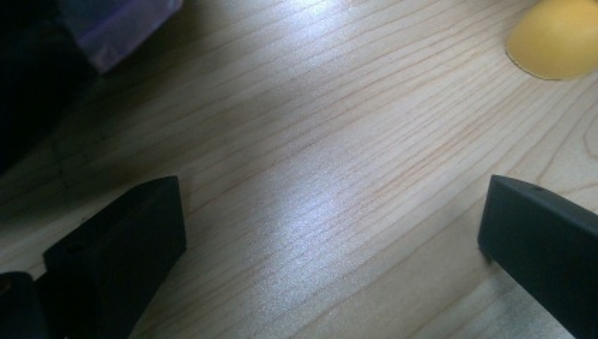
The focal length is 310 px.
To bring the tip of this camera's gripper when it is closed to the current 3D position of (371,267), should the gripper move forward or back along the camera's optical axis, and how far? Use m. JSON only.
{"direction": "back", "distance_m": 0.018}

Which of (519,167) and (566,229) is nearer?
(566,229)

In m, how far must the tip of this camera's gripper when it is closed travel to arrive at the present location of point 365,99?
0.041

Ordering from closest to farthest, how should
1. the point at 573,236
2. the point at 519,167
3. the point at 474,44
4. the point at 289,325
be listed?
the point at 573,236
the point at 289,325
the point at 519,167
the point at 474,44

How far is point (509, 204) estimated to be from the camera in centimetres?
7.6

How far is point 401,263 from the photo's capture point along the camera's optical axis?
9.6 centimetres

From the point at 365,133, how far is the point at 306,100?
2.7 cm

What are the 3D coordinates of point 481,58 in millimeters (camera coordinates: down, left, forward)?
(-49, -80, 133)

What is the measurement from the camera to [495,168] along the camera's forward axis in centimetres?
11.0

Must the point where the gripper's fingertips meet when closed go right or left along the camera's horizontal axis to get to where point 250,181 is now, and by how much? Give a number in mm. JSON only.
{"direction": "left", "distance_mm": 27}

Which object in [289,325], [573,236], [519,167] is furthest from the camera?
[519,167]

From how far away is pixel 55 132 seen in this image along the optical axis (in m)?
0.115

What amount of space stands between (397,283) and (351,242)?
0.018 meters

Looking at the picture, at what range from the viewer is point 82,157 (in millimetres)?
111

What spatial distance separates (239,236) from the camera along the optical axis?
0.099m

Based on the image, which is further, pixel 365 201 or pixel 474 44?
pixel 474 44

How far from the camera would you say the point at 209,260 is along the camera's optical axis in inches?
3.79

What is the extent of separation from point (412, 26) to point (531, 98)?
5.9cm

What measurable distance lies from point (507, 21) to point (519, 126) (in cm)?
6.0

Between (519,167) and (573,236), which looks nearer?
(573,236)

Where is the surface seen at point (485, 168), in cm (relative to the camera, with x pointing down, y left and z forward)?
(0.0, -6.7, 11.0)

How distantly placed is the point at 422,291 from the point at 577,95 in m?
0.107

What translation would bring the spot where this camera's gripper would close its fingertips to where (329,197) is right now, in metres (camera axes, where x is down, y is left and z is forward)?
(0.002, -0.001, -0.008)

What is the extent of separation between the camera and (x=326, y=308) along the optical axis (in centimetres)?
9.1

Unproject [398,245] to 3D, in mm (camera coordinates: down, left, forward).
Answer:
(24, -32, 98)

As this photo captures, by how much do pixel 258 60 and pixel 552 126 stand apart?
0.121 m

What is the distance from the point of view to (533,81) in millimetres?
128
